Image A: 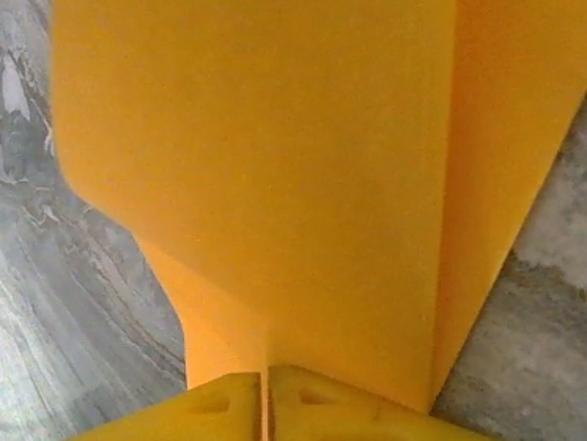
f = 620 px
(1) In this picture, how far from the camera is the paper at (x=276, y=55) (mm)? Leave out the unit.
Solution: 80
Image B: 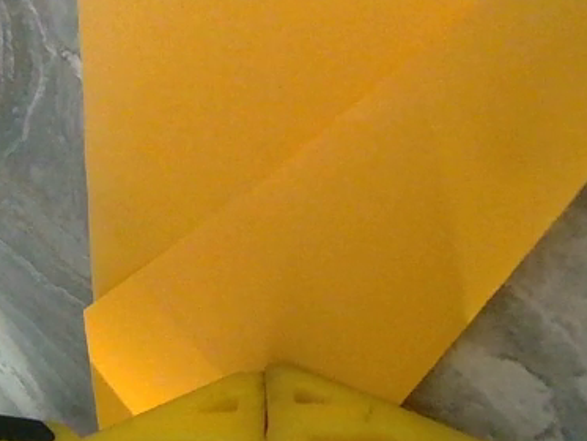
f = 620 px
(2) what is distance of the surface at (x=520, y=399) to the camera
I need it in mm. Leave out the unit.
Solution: 72
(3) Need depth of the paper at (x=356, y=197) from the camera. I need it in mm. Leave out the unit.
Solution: 75
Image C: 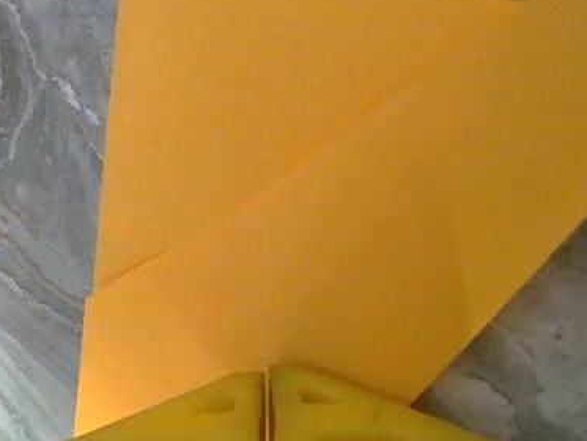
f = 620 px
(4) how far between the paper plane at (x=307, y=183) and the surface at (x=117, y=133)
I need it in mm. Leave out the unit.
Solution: 43
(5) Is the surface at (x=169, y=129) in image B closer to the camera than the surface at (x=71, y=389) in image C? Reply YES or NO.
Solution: YES.
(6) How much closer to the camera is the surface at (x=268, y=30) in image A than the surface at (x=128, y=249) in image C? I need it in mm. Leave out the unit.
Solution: 30
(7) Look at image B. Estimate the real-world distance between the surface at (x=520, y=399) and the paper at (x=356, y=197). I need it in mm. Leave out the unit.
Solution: 29
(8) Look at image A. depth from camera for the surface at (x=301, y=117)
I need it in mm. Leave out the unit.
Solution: 80
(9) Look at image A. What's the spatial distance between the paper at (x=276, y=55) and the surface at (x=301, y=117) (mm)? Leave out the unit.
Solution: 9
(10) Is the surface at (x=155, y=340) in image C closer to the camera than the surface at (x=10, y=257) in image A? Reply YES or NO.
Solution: YES.
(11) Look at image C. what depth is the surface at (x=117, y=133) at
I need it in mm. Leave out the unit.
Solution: 106
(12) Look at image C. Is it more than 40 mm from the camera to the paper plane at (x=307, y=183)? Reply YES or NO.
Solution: YES.
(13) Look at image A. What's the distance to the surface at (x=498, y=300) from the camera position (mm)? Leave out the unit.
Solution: 68
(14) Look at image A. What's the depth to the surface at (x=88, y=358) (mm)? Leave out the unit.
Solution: 173
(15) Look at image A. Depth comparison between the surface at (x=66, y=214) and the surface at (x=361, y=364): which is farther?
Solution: surface at (x=66, y=214)
